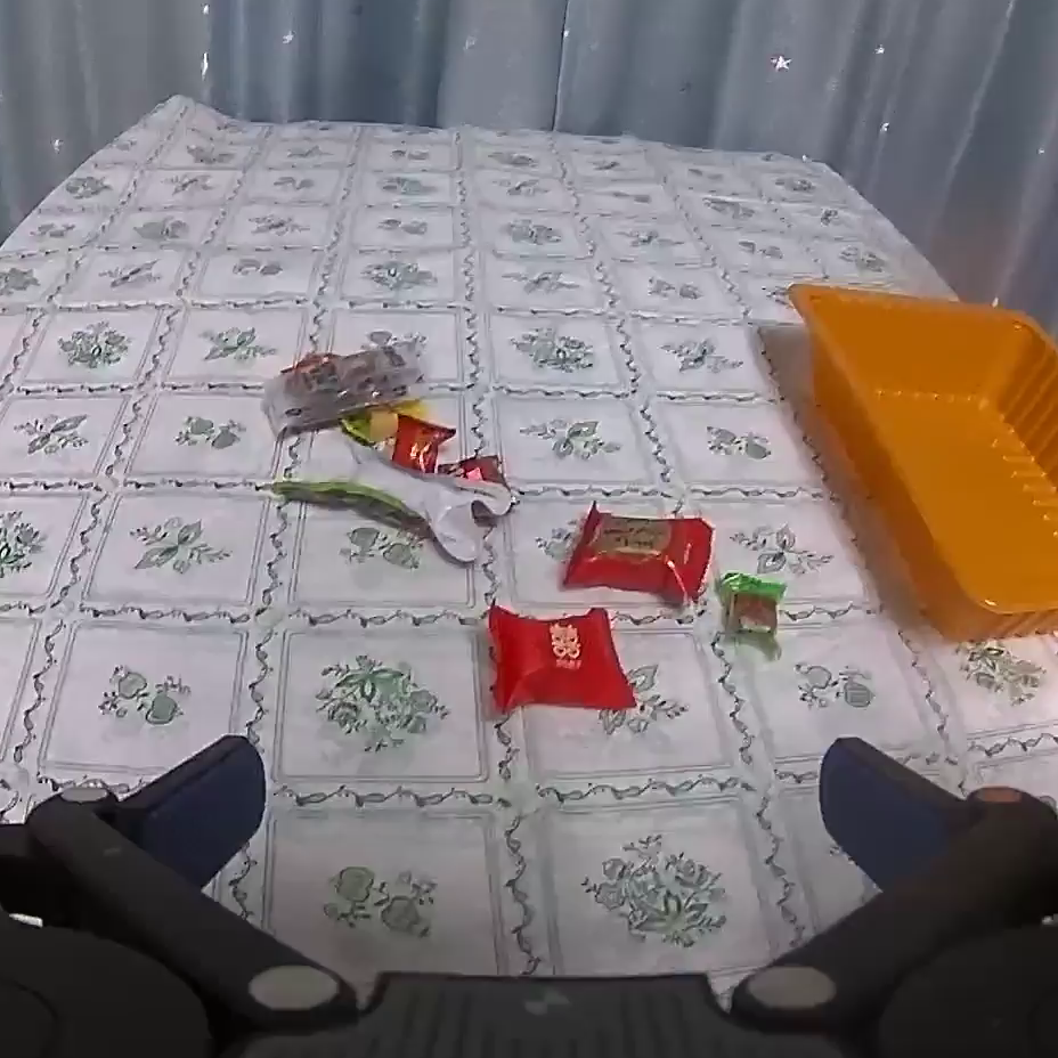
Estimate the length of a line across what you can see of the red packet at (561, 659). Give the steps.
Real span ≈ 3.7 cm
Endpoints: (561, 617), (562, 707)
Span in the image = √((562 - 561)² + (707 - 617)²) = 90 px
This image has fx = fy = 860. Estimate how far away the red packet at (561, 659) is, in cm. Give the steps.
Depth = focal length · real span / span in the image = 860 · 3.7 / 90 = 35.4 cm
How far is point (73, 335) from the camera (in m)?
0.50
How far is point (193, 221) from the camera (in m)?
0.62
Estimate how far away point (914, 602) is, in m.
0.42
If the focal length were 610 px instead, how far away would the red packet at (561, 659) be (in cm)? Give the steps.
Depth = focal length · real span / span in the image = 610 · 3.7 / 90 = 25.1 cm
